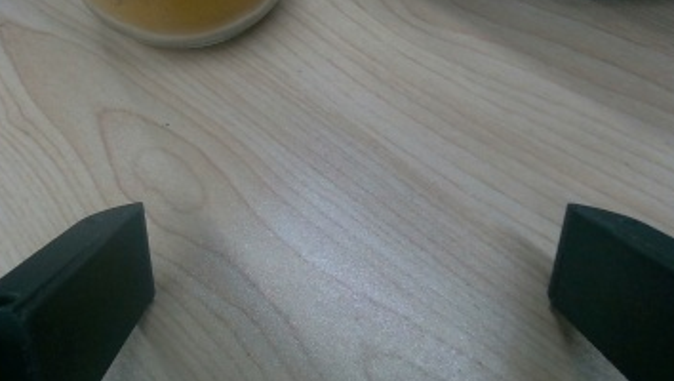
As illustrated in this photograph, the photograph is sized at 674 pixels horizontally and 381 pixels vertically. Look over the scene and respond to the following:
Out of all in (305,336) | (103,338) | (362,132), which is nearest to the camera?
(103,338)

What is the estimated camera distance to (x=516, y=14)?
12.8 cm

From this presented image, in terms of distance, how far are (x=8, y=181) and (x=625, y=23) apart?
0.573ft

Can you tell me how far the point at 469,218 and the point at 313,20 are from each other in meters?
0.07

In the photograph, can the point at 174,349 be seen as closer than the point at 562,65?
Yes

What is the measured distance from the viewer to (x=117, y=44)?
0.12 metres

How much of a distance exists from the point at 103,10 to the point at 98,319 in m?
0.08

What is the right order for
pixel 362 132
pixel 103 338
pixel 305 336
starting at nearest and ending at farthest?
pixel 103 338 < pixel 305 336 < pixel 362 132

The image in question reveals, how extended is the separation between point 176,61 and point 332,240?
6.9 cm

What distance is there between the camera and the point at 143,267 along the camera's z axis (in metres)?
0.07

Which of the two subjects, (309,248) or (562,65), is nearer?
(309,248)

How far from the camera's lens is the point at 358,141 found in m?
0.10

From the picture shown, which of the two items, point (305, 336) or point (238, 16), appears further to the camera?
point (238, 16)

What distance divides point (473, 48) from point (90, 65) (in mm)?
109

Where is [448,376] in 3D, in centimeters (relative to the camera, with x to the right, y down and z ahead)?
(2.1, 3.5, 8.0)

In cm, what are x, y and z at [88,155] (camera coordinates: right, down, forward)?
(-6.2, -0.9, 10.0)

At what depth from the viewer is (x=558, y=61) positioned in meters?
0.12

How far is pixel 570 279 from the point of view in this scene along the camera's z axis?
2.98 inches

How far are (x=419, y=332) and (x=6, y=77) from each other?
0.13 metres

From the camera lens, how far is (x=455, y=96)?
112 mm

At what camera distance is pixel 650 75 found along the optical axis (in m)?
0.12

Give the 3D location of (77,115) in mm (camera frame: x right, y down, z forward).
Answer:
(-69, -20, 105)

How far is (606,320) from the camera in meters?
0.07
